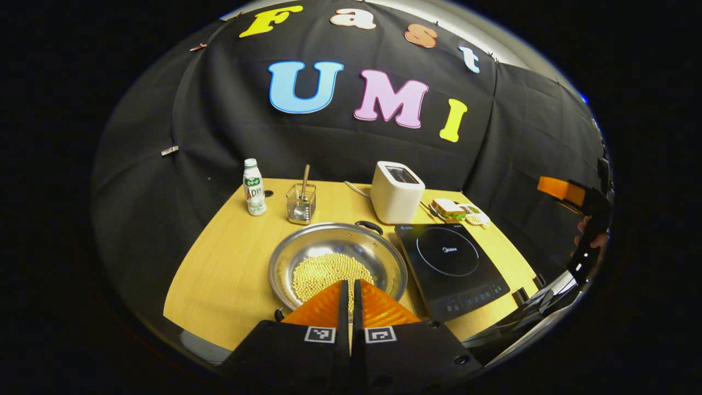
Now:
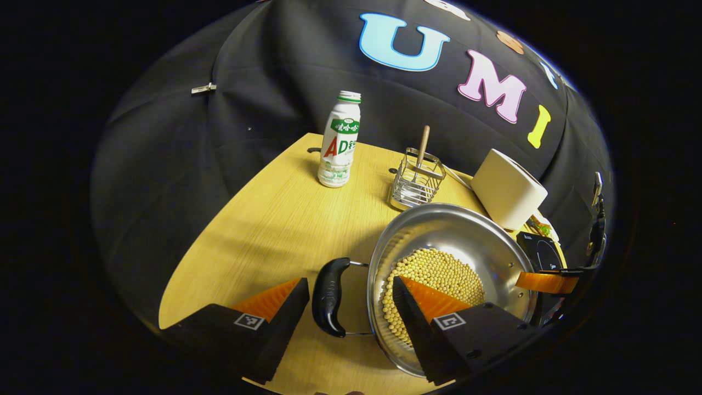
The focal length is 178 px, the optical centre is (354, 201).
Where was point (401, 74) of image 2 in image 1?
[304, 116]
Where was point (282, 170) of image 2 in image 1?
[230, 208]
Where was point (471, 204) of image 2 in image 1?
[364, 209]
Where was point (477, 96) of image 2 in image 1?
[373, 116]
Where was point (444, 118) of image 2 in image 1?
[347, 143]
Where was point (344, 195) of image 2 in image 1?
[263, 220]
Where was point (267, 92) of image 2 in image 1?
[215, 149]
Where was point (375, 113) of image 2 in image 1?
[294, 153]
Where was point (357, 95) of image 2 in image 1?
[253, 163]
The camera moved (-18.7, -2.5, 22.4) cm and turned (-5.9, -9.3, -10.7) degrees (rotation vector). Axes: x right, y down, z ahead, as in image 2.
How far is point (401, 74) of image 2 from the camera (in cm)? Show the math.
Same point in image 1: (304, 116)
Lens distortion: too large to triangulate
Depth by eye ≈ 43.9 cm
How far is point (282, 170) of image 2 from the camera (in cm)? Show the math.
Same point in image 1: (230, 208)
Lens distortion: too large to triangulate
Depth by eye ≈ 34.1 cm
